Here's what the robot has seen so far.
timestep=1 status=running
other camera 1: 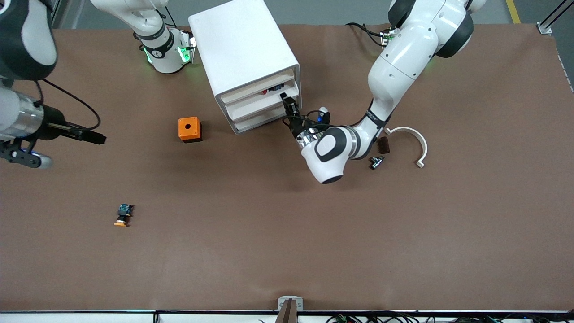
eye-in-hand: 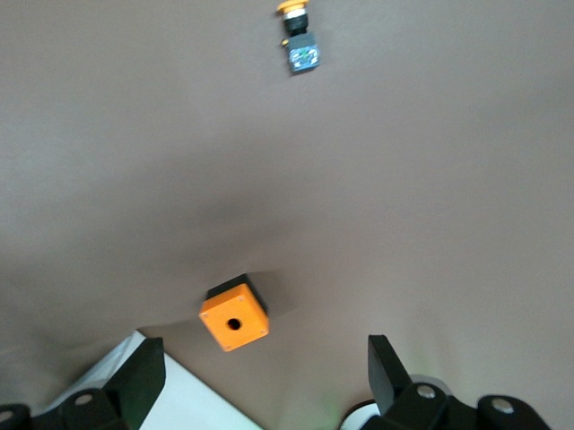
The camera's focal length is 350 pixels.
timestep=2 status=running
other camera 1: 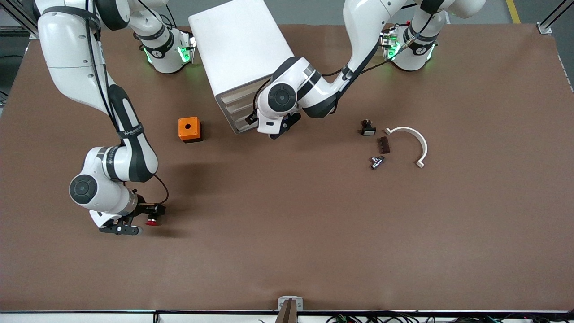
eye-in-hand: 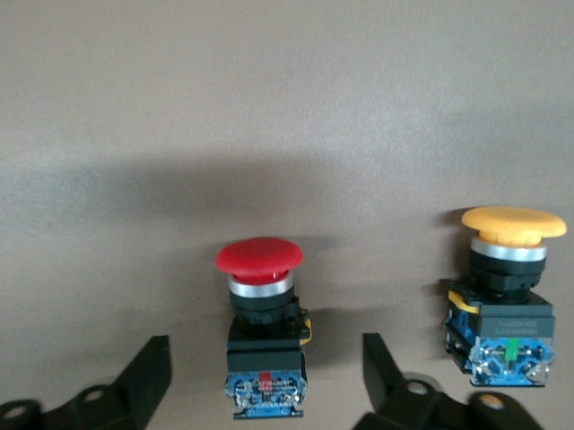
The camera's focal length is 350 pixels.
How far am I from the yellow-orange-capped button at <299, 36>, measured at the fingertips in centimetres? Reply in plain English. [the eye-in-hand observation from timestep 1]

It measures 36.7 cm.

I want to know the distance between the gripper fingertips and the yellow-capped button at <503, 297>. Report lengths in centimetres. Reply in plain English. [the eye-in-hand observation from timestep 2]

roughly 10.7 cm

